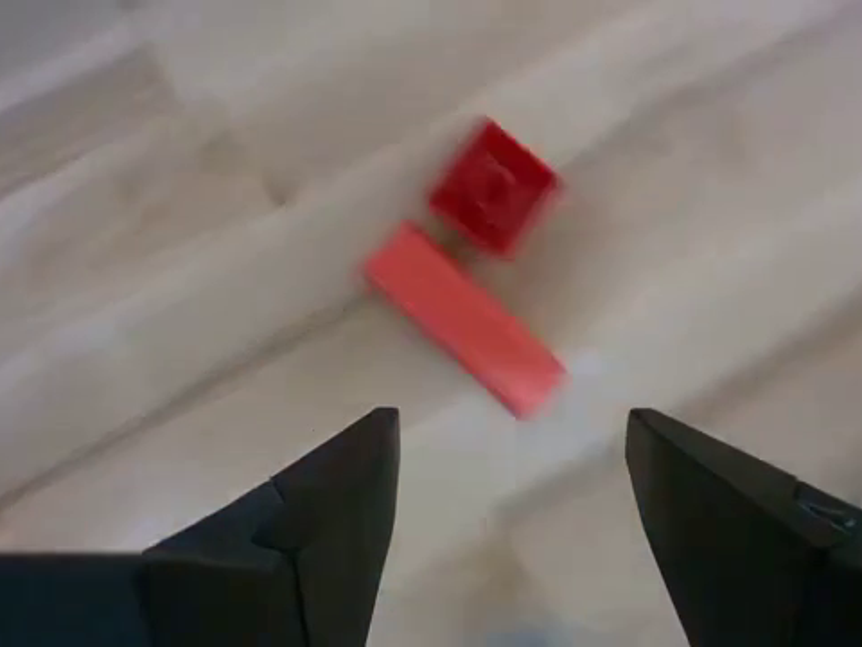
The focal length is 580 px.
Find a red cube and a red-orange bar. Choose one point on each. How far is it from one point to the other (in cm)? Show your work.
Red cube: at (492, 184), depth ≈ 17.9 cm
Red-orange bar: at (462, 319), depth ≈ 19.1 cm
Offset in the image plane ≈ 4.2 cm
Depth offset = 19.1 − 17.9 = 1.2 cm
Straight-line distance = √(offset in the image plane² + depth offset²) = √(4.2² + 1.2²) = 4.4 cm
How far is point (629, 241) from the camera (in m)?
0.207
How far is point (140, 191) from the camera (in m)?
0.188
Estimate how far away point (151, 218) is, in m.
0.190
